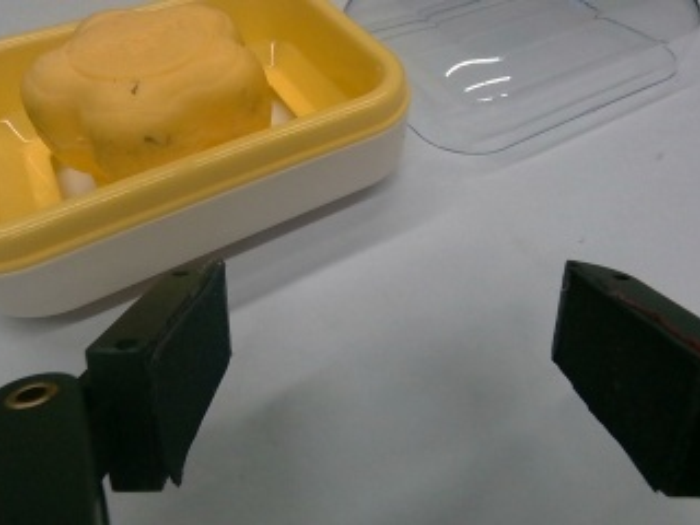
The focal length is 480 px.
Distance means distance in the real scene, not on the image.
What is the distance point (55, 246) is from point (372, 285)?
0.08 meters

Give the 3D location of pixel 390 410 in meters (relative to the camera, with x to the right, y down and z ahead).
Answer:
(0.010, 0.035, 0.113)

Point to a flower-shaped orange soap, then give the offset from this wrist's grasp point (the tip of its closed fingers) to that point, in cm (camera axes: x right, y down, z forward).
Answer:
[145, 82], offset (-5.9, -5.2, 0.2)

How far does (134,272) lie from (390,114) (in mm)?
80

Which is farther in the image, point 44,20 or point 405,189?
point 44,20

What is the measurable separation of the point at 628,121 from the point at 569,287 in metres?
0.12

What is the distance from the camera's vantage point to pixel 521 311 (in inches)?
5.11

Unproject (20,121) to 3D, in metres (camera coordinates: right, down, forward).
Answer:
(-0.110, -0.047, 0.156)

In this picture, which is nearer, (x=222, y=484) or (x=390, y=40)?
(x=222, y=484)

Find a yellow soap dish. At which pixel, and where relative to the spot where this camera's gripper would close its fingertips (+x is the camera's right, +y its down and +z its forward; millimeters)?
(154,191), offset (-54, -24, -4)

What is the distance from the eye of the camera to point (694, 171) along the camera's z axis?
0.16 meters

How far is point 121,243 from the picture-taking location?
112 millimetres

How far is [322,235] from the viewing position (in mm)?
146

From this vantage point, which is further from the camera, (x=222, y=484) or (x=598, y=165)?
(x=598, y=165)

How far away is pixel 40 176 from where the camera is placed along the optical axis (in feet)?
0.49

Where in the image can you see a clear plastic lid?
(526,66)

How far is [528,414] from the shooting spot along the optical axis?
0.11 m

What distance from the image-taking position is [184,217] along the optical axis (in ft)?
0.38

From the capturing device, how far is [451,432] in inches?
4.34

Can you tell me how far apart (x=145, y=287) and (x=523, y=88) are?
162mm
